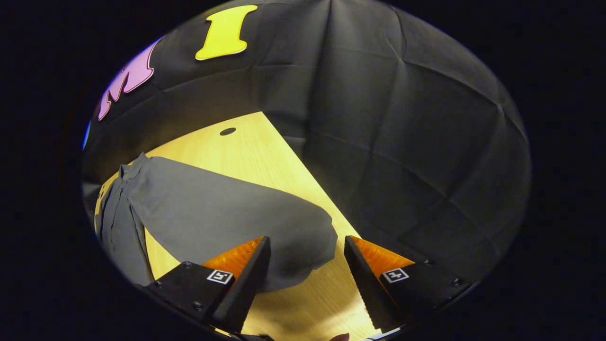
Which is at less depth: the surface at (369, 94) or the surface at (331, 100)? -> The surface at (369, 94) sits closer.
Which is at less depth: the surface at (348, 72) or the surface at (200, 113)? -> The surface at (348, 72) sits closer.
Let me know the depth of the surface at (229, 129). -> Looks like 15.1 inches.
